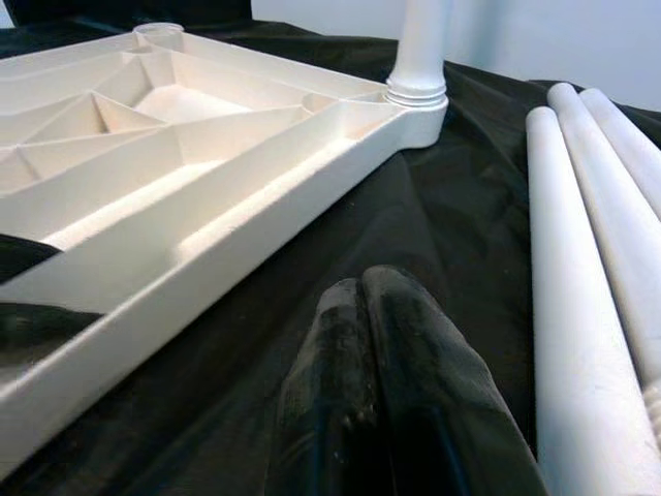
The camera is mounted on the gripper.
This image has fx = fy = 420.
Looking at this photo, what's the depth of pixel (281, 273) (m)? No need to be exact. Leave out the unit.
0.20
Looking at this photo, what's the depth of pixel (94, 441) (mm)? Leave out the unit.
132
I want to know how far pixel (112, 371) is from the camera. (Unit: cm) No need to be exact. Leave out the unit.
14
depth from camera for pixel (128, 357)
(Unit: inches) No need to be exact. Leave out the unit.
6
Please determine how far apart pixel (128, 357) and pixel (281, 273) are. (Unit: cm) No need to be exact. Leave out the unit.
7
